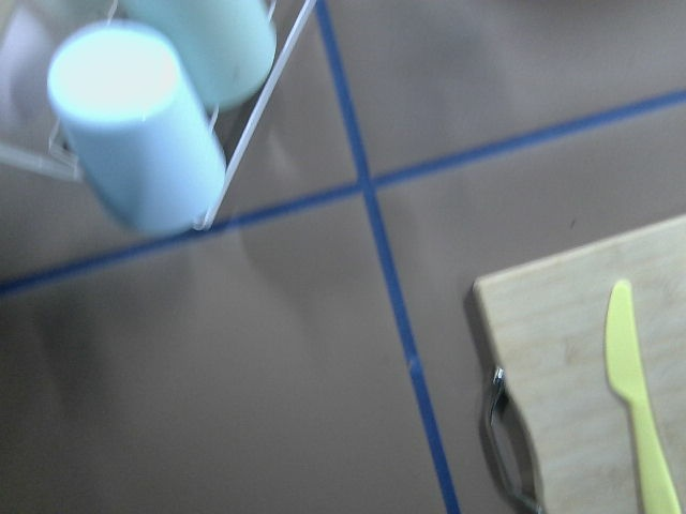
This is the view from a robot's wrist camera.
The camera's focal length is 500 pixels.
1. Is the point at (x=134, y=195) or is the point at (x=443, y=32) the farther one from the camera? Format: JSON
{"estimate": "point at (x=443, y=32)"}
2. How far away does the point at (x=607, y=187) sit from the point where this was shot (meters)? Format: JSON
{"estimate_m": 0.361}
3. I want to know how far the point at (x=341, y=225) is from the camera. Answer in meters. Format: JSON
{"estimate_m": 0.373}
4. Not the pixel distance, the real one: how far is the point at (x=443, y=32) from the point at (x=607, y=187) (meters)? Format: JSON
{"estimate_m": 0.165}
